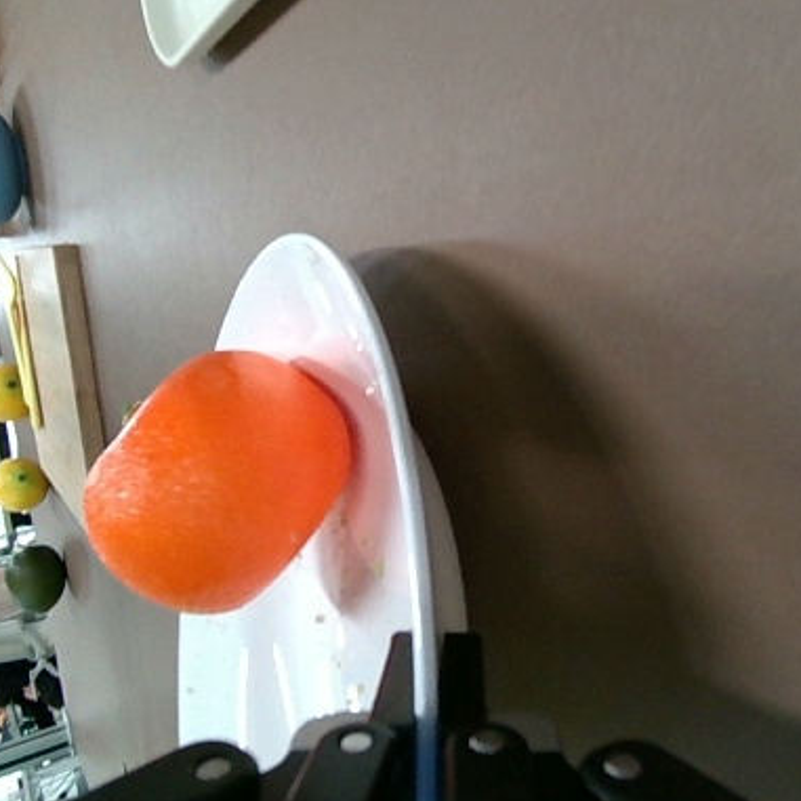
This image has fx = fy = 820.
Does the orange at (228, 467) have to move left or right to be centred horizontally in the picture?
=> right
The orange at (228, 467) wider than 3 centimetres?
=> Yep.
